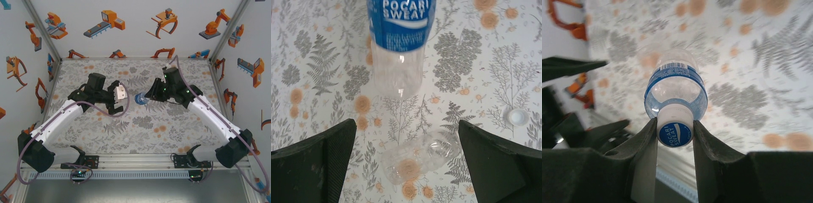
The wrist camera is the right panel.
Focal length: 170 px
How far from the camera would you say the blue-label bottle seen at (675, 90) is? (Unit: inches) Tell me briefly.

Close to 5.8 inches.

Please tell me the depth of the spot at (592, 6) as seen from the camera. (Unit: inches) Answer in a sentence.

The depth is 22.8 inches.

Does the gap between the lens and the white cap seen at (674, 132) exceed 2 inches?

Yes

What's the length of the vector from the blue-label bottle seen at (675, 90) to the spot at (666, 172)? (Unit: inches) Tell me briefly.

About 17.8 inches.

Where along the depth axis is the spot at (795, 105), counting from the camera? (Unit: inches) Tell me briefly.

Depth: 10.9 inches.

What's the depth of the spot at (784, 63) in this frame? (Unit: inches) Tell me briefly.

10.7 inches, roughly.

Which of the spot at (666, 172) or the spot at (774, 45) is the shorter distance from the camera? Tell me briefly.

Should be the spot at (774, 45).

Estimate how far from the lens the spot at (801, 36) is. (Unit: inches) Answer in a sentence.

The depth is 9.9 inches.

